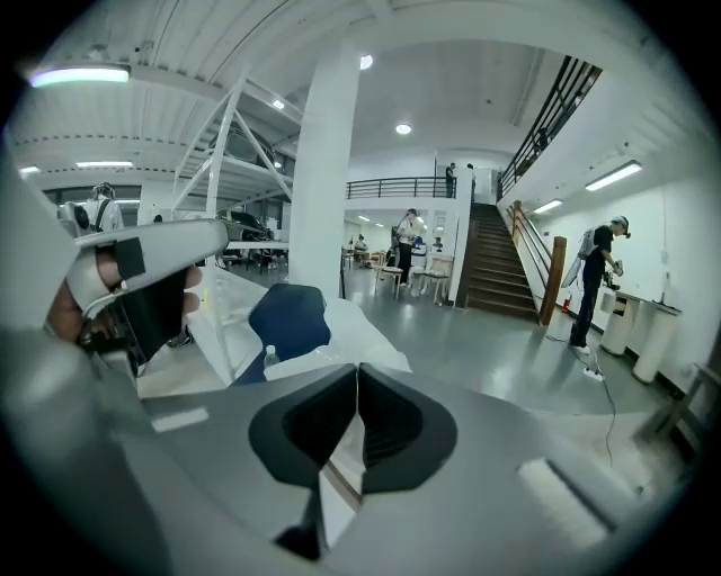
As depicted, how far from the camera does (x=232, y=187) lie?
1004 mm

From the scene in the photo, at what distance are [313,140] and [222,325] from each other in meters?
1.14

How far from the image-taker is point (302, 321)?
848 millimetres

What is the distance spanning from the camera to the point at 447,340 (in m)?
1.59

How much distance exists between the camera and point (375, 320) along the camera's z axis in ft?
6.59

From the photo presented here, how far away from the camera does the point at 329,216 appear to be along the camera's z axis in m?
0.97

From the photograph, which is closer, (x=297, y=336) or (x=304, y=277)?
(x=297, y=336)

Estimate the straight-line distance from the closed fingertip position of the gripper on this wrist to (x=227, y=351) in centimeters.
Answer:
100.3

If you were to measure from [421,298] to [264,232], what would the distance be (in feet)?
8.30

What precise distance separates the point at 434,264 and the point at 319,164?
2562mm

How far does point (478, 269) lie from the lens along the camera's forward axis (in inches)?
111.02

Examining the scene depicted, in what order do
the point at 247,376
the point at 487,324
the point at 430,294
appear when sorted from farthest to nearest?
the point at 430,294
the point at 487,324
the point at 247,376

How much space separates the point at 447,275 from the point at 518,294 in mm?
1320

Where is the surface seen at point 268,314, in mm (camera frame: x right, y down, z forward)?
(-485, 171, 822)

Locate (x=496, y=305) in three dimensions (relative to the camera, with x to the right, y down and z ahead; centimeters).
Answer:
(210.5, 36.8, 224.4)

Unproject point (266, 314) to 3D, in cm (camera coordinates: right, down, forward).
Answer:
(-49.7, 17.1, 82.0)

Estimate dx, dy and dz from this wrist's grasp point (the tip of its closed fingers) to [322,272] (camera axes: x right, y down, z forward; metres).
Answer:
(-0.231, -0.110, 0.930)

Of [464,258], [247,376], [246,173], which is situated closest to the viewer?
[247,376]

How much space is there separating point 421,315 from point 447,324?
14.22 inches

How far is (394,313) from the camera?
87.16 inches

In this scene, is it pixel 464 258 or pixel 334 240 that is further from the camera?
pixel 464 258

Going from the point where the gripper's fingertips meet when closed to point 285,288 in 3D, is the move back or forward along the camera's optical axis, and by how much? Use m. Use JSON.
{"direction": "forward", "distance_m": 0.761}

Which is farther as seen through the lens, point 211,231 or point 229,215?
point 229,215

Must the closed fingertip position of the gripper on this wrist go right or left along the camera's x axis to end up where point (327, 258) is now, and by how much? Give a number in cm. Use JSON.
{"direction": "left", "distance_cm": 20.3}

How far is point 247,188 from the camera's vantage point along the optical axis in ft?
3.46

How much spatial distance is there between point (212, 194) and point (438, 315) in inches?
98.67

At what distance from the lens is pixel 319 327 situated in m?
0.86
